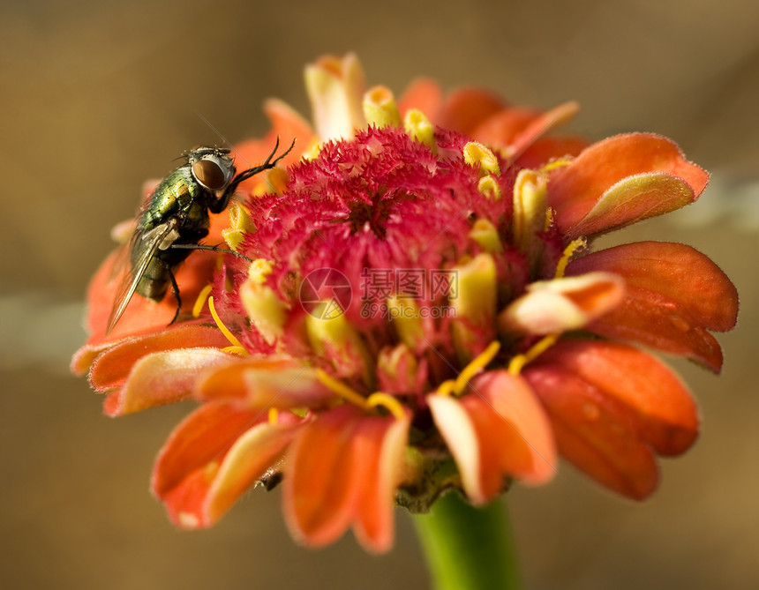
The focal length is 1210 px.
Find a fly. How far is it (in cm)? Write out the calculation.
Position in the image: (180, 223)
Opposite edges: (106, 332), (277, 138)
Apparent size = sqrt((277 - 106)**2 + (332 - 138)**2) = 259 px
Actual size ~ 1.6 cm
Depth = focal length * actual size / apparent size = 1210 * 1.6 / 259 = 7.5 cm
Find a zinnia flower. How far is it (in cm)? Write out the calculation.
Position in the image: (422, 315)
Opposite edges: (93, 384), (702, 257)
Apparent size = sqrt((702 - 93)**2 + (384 - 257)**2) = 622 px
Actual size ~ 3.2 cm
Depth = focal length * actual size / apparent size = 1210 * 3.2 / 622 = 6.2 cm
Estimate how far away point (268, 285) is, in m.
0.065
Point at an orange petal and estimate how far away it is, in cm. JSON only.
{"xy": [665, 298], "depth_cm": 6.4}
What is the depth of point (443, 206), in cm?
6.4
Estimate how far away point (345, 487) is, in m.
0.058
